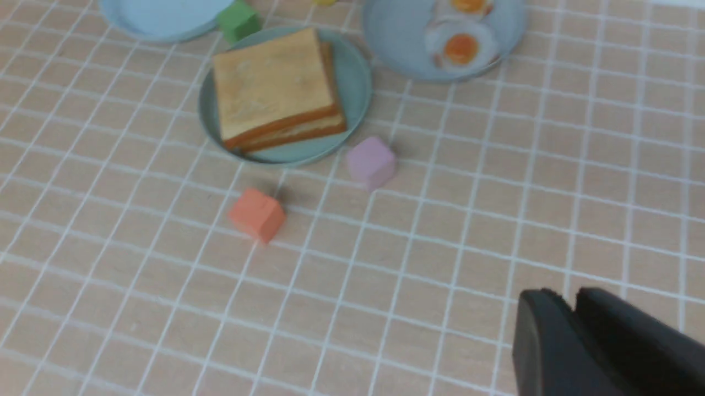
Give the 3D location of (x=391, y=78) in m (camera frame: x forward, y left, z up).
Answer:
(0.562, -0.032, 0.145)

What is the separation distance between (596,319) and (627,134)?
0.477m

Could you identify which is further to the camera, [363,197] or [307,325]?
[363,197]

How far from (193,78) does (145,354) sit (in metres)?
0.314

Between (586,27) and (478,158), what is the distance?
0.216 m

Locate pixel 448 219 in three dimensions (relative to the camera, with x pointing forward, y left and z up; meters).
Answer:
(0.482, -0.082, -0.012)

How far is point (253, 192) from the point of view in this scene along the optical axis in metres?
0.471

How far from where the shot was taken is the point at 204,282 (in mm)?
471

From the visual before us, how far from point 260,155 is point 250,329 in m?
0.183

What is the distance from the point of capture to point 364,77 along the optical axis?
0.543 m

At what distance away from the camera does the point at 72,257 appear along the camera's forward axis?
0.493 m

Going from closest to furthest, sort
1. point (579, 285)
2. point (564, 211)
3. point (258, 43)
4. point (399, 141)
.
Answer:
1. point (579, 285)
2. point (564, 211)
3. point (399, 141)
4. point (258, 43)

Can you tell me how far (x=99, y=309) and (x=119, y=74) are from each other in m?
0.288

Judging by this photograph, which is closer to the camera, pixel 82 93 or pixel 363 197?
pixel 363 197

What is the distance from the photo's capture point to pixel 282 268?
1.551 ft

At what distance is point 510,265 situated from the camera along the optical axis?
0.457 m

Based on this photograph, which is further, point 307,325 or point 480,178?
point 480,178

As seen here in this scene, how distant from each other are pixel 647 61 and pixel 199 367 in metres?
0.552

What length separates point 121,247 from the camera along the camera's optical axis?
494mm

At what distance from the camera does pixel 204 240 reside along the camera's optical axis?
491 millimetres

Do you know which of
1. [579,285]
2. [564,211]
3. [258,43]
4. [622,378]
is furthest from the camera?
[258,43]

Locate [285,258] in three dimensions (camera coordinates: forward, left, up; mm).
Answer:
(477, 75, -49)

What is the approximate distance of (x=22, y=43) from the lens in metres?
0.631
